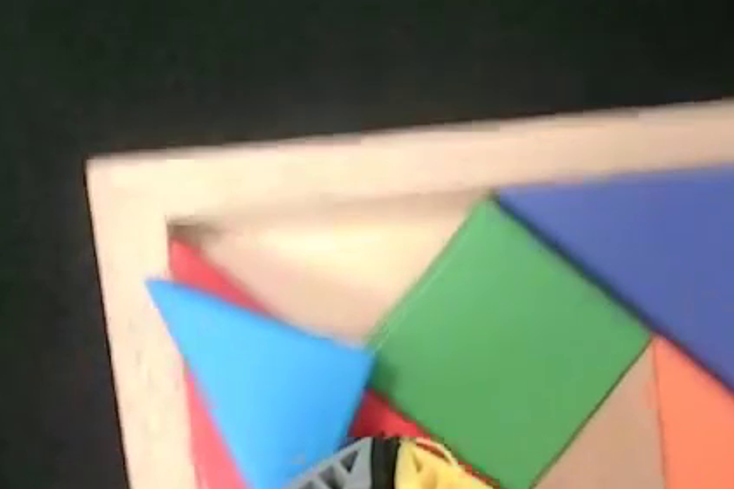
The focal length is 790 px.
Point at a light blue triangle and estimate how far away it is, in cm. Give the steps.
Location: (262, 371)
Edges: (198, 395), (321, 334)
Span in pixels = √((321 − 198)² + (395 − 334)²) = 137 px
Physical span ≈ 2.1 cm
Depth = focal length × physical span / span in pixels = 790 × 2.1 / 137 = 12.1 cm
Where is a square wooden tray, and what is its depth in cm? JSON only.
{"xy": [412, 153], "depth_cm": 12.8}
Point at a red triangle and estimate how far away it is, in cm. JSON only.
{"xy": [203, 441], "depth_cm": 12.5}
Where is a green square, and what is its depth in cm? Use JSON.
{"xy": [505, 345], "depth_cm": 13.2}
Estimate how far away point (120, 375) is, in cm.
12.4
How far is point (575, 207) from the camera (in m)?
0.13
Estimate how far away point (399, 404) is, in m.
0.13
